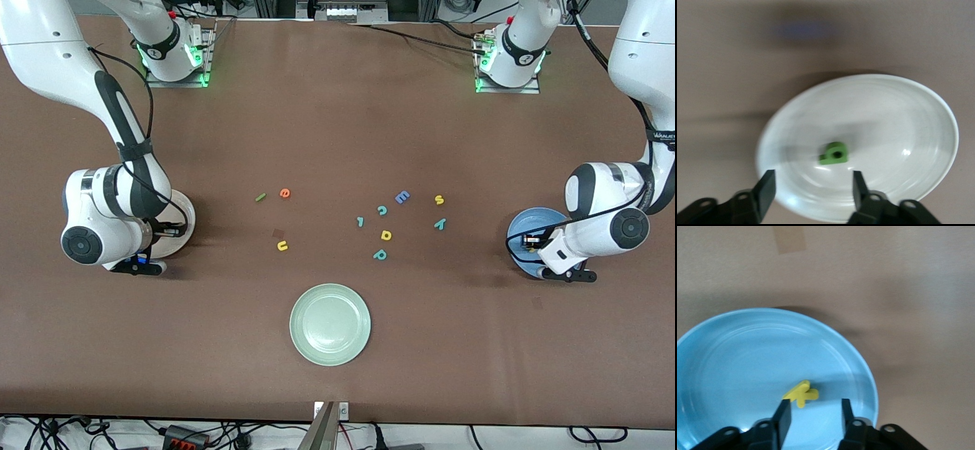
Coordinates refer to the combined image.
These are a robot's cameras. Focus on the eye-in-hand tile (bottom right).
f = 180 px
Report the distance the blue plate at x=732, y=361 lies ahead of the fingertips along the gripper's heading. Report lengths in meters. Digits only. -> 0.007
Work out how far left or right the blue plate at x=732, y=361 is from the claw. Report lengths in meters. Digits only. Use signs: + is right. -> -0.078
